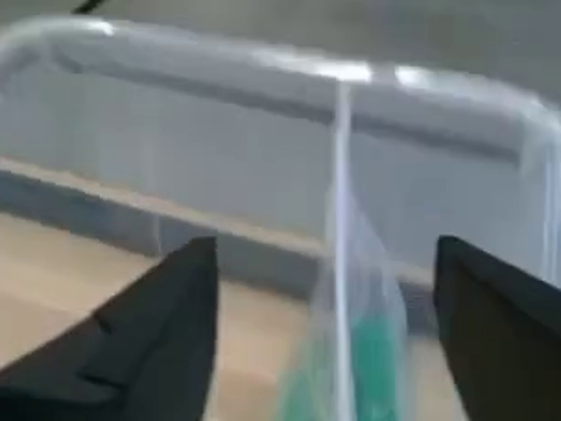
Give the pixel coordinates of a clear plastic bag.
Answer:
(336,322)

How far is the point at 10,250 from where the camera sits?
37.5cm

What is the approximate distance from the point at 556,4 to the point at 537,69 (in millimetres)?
434

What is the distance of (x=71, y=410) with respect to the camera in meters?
0.047

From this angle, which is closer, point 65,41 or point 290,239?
point 65,41

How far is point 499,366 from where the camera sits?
8.5cm

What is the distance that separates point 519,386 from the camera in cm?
8.0

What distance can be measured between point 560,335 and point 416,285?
0.870 feet

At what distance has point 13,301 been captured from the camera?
348 millimetres

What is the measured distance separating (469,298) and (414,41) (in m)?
1.902

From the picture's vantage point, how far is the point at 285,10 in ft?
6.700

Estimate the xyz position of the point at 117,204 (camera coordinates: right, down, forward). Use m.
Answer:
(-0.108, -0.005, 0.397)

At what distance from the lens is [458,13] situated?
197.5cm

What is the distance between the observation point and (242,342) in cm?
32.3

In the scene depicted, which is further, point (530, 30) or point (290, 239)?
point (530, 30)

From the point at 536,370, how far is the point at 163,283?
4.9cm

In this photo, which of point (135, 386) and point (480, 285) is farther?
point (480, 285)

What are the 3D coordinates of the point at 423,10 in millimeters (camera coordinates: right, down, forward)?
(490, -687, 2003)
